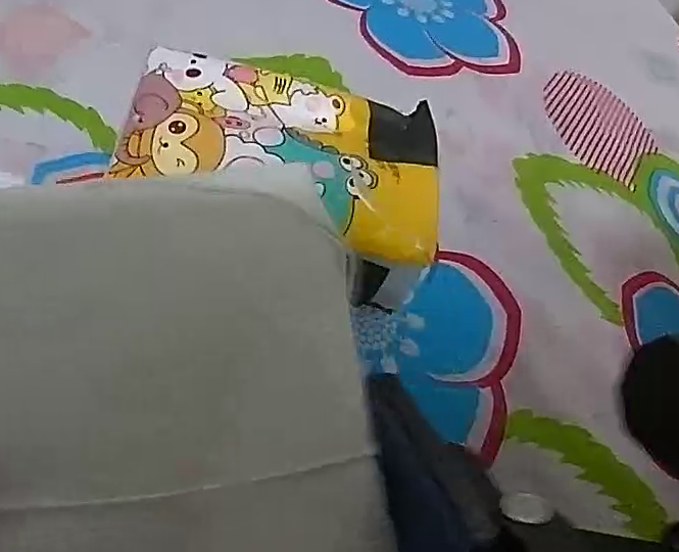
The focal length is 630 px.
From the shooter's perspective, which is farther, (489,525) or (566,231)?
(566,231)

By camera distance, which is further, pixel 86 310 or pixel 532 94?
pixel 532 94

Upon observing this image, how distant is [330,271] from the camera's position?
10.7 centimetres

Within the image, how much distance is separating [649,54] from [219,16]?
18.9 cm

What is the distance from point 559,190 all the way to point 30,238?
0.142 m

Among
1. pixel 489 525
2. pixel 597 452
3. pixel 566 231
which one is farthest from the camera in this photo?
pixel 566 231

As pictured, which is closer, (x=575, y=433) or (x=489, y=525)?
(x=489, y=525)

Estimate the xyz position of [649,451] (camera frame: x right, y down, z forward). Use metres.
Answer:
(0.078, 0.043, 0.136)

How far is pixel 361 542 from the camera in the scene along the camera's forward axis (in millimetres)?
95

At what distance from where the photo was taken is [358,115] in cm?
13.9

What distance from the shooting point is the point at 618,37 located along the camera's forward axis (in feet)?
0.797

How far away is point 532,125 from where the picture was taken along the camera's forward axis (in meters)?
0.188

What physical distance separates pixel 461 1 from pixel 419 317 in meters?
0.141

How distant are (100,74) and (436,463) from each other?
0.131 m

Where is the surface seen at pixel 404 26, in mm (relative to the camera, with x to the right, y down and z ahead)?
(25, -82, 202)

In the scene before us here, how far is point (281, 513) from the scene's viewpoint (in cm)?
9.1

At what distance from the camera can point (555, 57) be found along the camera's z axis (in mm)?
216

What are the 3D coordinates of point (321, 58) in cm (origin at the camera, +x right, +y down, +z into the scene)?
(-0.4, -6.4, 18.0)

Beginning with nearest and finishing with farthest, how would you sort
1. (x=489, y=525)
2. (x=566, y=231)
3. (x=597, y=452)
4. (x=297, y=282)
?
(x=489, y=525), (x=297, y=282), (x=597, y=452), (x=566, y=231)

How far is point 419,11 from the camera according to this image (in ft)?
0.688

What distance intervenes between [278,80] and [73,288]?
7.2cm

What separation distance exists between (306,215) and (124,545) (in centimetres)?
6.1

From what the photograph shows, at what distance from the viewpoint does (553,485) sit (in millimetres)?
125
